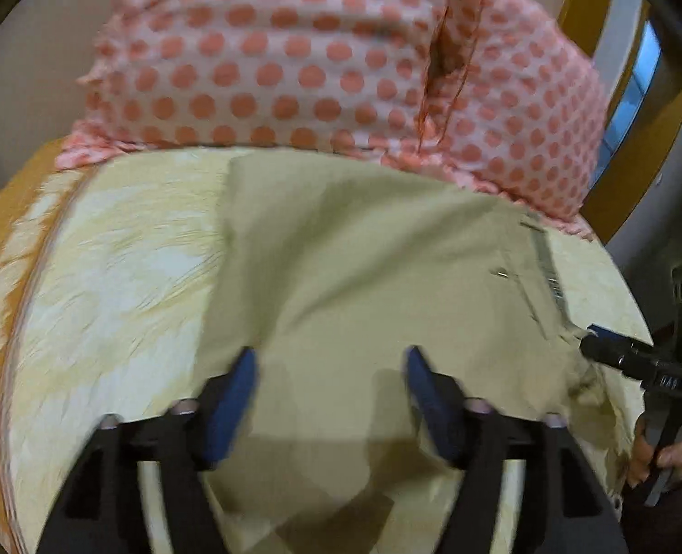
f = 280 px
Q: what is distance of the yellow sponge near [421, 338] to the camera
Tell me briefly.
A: This photo doesn't show any yellow sponge.
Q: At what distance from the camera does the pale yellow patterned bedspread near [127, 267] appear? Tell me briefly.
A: Roughly 5.9 in from the viewpoint.
